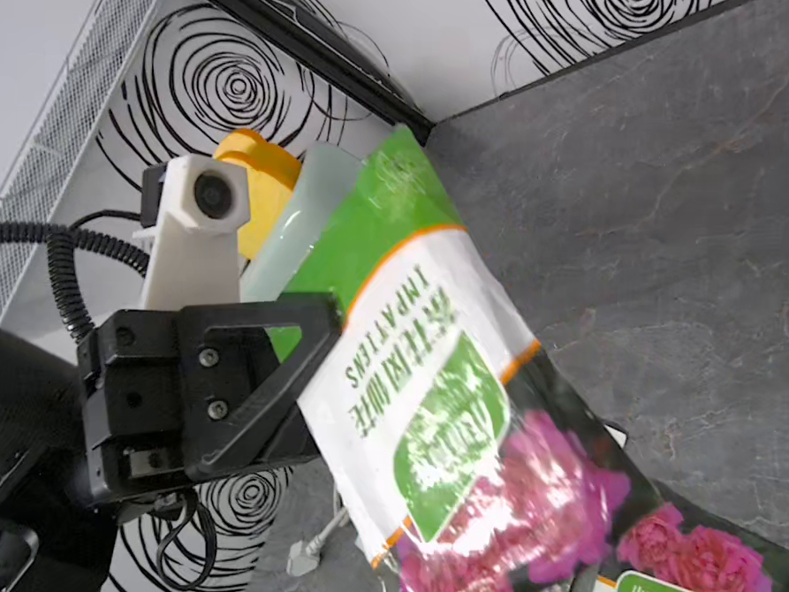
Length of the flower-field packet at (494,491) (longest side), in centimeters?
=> Approx. 14.3cm.
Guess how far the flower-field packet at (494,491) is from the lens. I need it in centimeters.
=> Approx. 17.9cm.
